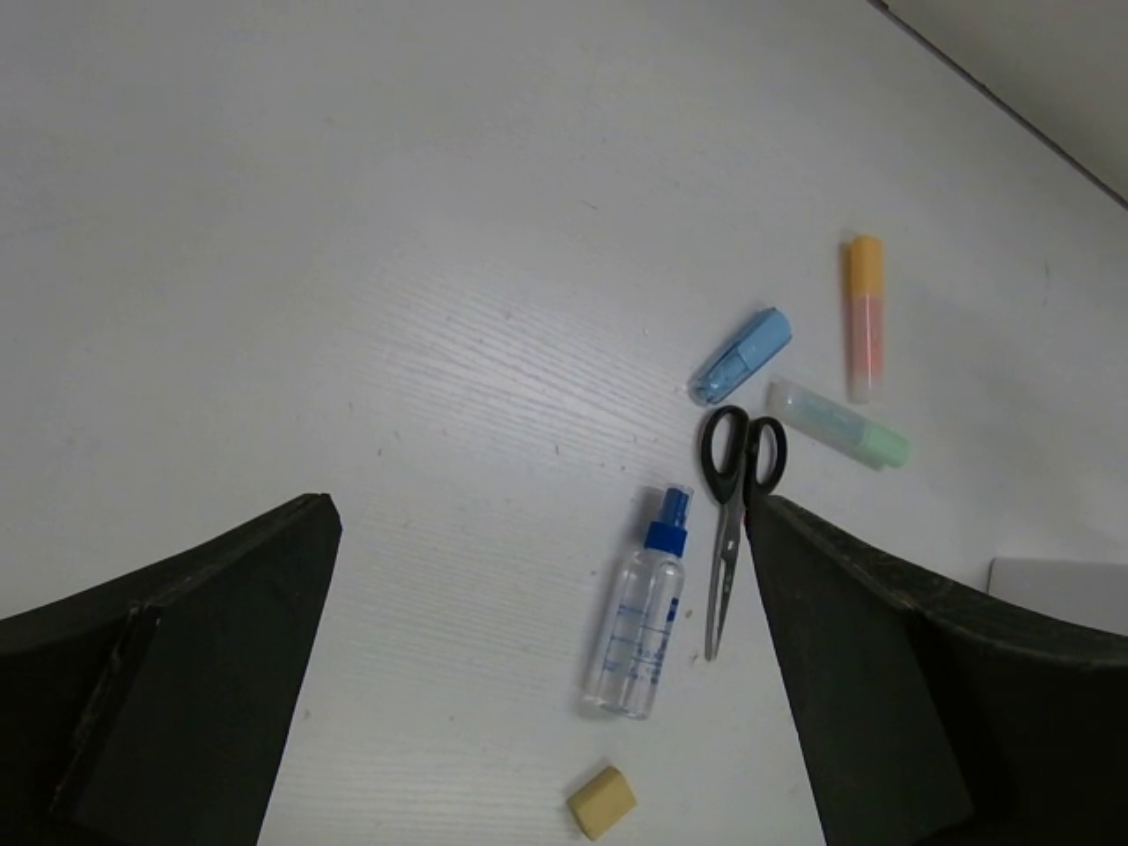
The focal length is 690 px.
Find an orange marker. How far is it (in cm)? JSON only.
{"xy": [868, 274], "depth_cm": 48.3}
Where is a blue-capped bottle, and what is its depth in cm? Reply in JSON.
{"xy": [628, 660], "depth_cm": 37.4}
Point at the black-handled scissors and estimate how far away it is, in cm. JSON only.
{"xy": [737, 474], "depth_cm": 43.4}
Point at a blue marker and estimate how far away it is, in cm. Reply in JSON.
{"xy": [765, 335], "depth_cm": 44.1}
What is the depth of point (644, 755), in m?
0.396
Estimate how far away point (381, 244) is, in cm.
35.2
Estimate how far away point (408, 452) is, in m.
0.350
